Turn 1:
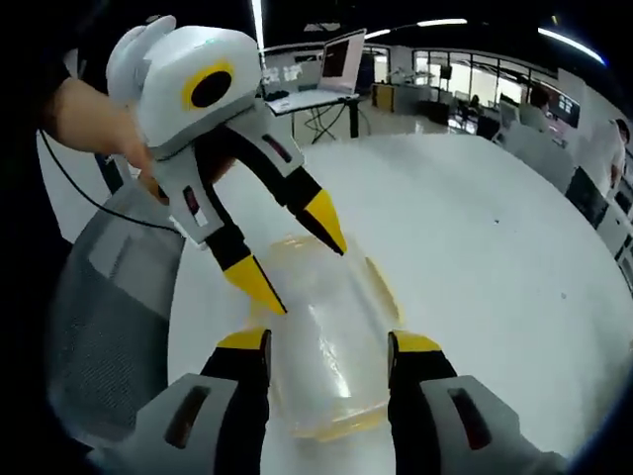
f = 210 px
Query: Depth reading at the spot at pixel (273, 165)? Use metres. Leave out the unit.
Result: 0.132
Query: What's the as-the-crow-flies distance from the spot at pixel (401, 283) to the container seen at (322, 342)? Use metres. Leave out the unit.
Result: 0.120
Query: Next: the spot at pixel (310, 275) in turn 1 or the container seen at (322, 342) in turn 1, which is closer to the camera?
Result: container seen at (322, 342) in turn 1
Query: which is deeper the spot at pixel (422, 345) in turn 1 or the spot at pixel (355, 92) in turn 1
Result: spot at pixel (355, 92) in turn 1
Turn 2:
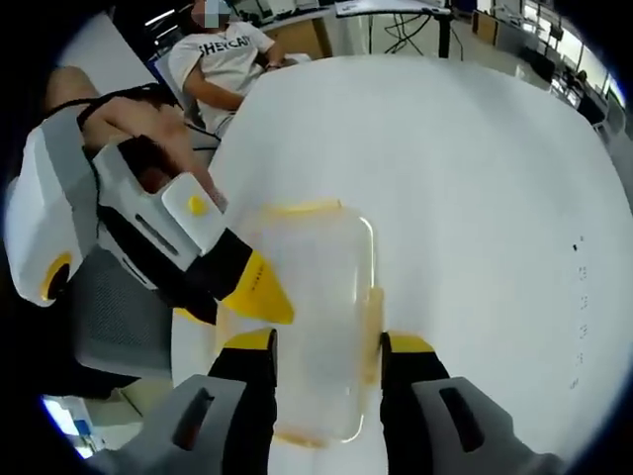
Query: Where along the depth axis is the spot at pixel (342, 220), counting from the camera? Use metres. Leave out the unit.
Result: 0.222
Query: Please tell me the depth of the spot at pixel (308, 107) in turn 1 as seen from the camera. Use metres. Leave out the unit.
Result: 0.527
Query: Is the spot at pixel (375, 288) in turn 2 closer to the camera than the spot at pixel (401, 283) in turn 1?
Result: Yes.
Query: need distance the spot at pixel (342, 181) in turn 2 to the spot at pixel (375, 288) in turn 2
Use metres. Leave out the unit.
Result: 0.126
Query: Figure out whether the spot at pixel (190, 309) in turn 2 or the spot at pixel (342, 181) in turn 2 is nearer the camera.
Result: spot at pixel (190, 309) in turn 2
